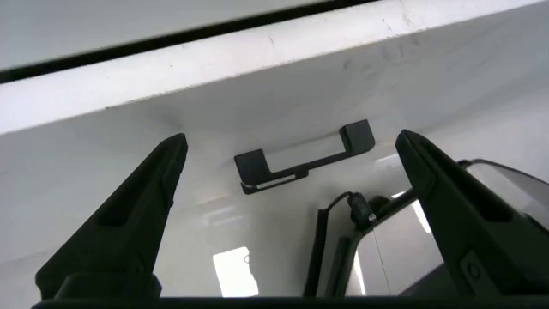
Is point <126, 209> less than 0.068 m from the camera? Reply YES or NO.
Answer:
NO.
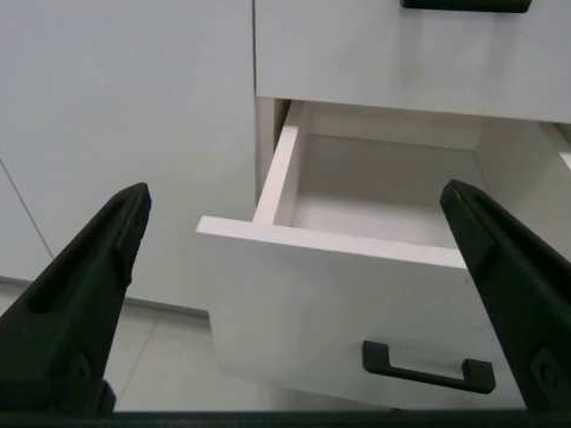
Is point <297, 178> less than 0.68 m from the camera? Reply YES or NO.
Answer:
YES.
